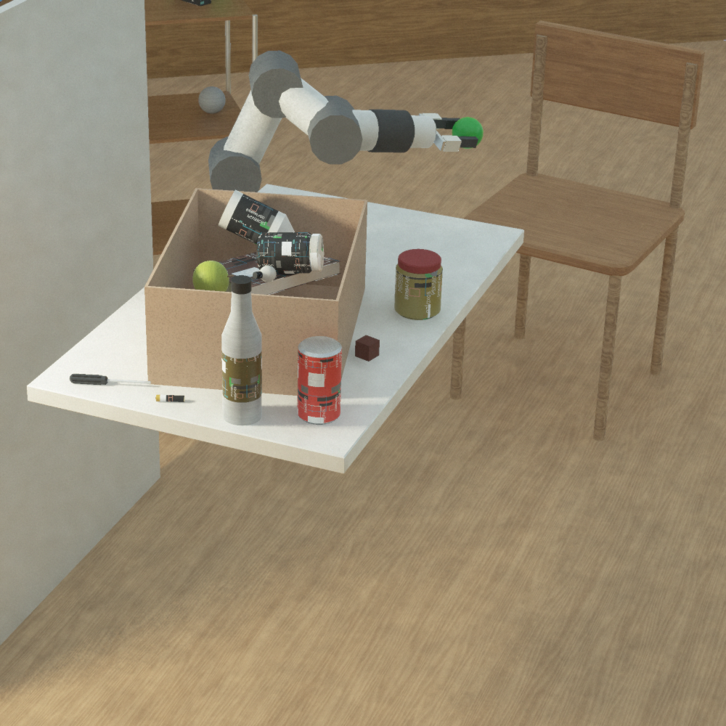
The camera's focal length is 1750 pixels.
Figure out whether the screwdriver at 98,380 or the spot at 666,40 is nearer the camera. The screwdriver at 98,380
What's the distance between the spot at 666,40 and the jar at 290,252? 4.38 m
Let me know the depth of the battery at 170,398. 2.71 m
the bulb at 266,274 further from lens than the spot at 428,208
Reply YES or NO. NO
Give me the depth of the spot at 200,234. 3.07 m
